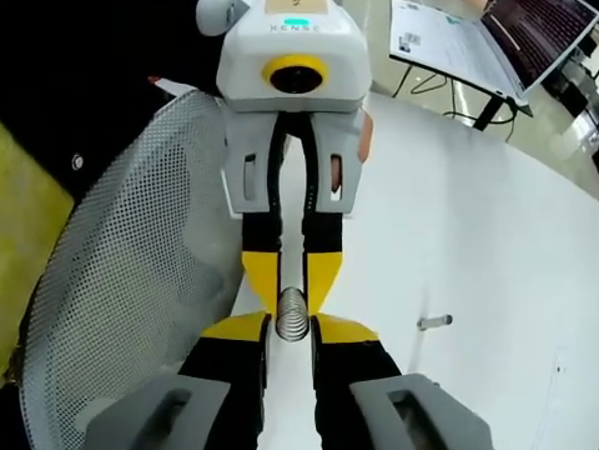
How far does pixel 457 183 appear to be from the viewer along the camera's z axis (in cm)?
38.8

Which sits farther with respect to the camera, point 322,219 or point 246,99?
point 322,219

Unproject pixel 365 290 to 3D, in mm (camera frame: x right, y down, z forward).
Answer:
(79, 79, 304)

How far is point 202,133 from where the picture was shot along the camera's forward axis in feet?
0.759

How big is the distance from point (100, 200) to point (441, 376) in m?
0.406

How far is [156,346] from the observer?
227 mm

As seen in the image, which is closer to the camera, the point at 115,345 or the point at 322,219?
the point at 322,219

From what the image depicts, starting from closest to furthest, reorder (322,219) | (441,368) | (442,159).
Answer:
1. (322,219)
2. (441,368)
3. (442,159)

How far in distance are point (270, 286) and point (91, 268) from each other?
14.7 centimetres

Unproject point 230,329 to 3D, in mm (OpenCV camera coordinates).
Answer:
(-26, 40, 93)

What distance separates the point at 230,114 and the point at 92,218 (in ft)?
0.437

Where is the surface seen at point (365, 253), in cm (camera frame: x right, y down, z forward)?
(8.2, 3.6, 32.5)

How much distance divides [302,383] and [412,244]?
8.75 inches

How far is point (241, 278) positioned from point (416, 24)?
21.70 inches

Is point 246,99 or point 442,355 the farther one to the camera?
point 442,355

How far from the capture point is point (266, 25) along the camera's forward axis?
8.0cm

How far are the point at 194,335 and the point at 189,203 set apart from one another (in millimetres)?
163

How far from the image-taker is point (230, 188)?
0.146 m

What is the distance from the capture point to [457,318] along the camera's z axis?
29.4 cm

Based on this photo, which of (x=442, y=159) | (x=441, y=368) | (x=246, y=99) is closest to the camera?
(x=246, y=99)

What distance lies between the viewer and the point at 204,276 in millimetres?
282

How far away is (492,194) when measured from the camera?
1.271ft

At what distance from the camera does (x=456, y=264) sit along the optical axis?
1.071ft
